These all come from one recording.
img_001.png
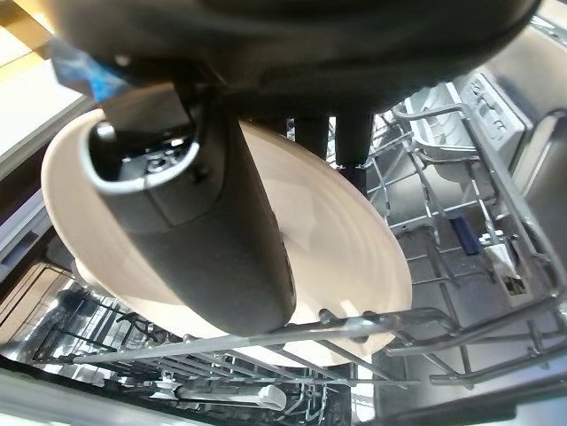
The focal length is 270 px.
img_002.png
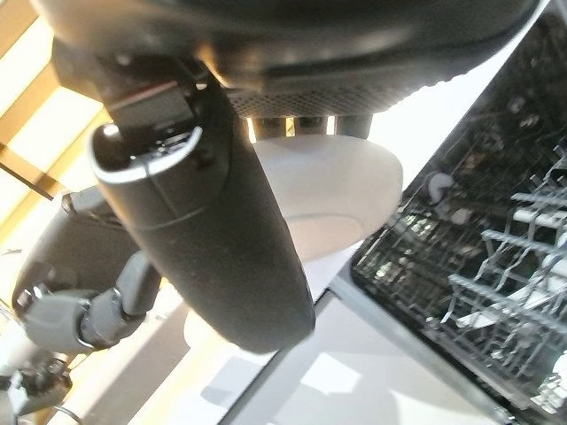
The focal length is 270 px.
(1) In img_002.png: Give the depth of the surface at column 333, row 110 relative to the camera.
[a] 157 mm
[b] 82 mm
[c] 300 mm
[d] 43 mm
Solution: b
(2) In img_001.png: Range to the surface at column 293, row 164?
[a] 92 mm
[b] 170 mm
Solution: a
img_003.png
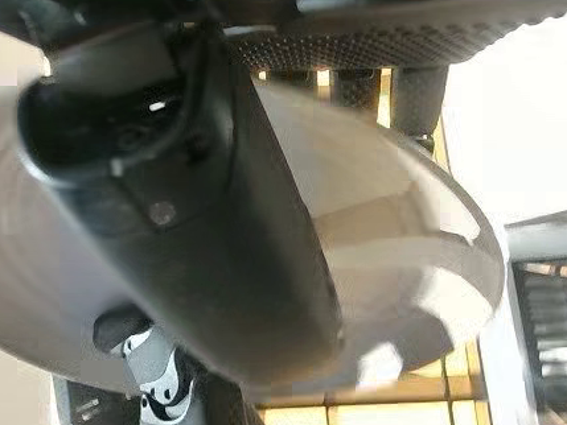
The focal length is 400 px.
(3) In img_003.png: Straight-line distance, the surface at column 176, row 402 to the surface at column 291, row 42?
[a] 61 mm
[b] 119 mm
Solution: b
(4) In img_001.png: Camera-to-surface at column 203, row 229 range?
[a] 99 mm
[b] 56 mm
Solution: b
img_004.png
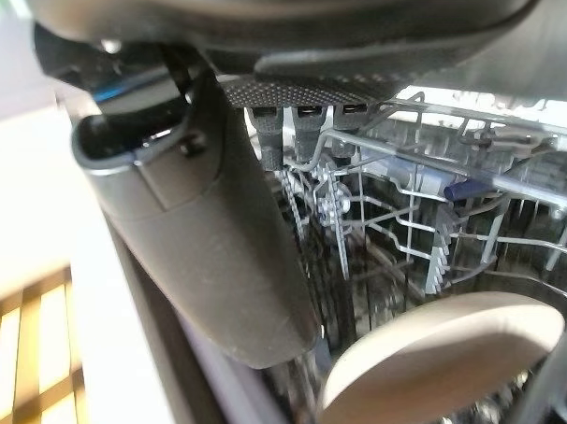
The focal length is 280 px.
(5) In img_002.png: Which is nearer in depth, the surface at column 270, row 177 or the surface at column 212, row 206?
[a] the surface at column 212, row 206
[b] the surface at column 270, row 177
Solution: a
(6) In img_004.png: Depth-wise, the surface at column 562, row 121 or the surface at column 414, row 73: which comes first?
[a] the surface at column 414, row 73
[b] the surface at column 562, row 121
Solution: a
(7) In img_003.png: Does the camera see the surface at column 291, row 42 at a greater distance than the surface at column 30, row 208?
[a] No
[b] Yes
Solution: a
